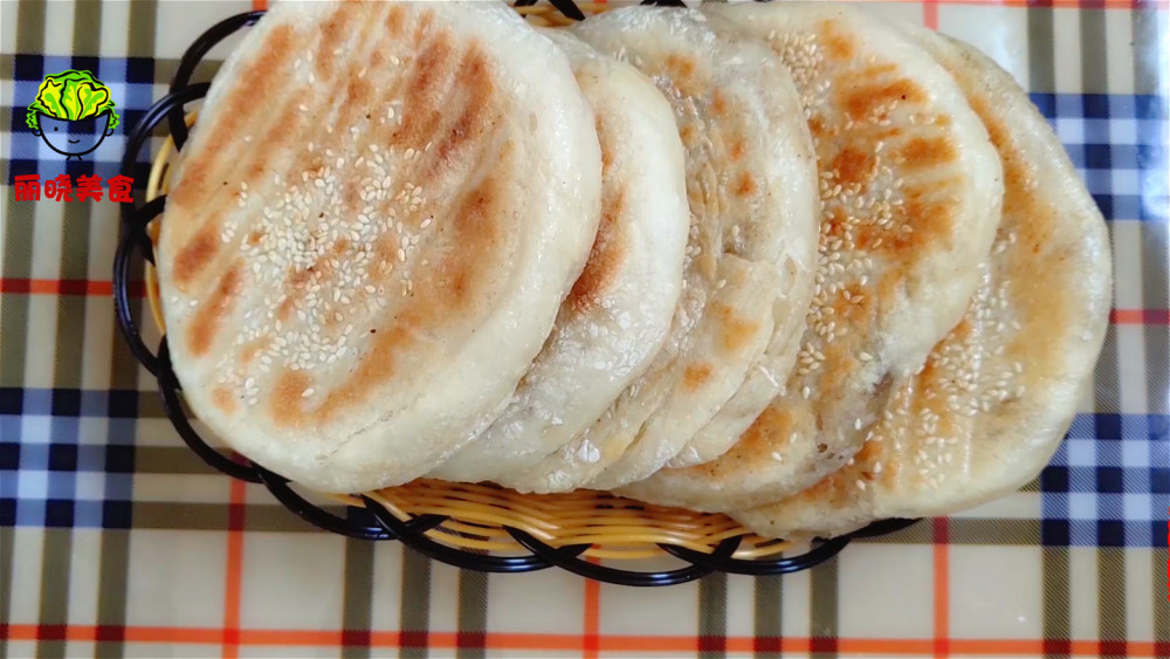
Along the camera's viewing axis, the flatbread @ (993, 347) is 37.1 centimeters out.
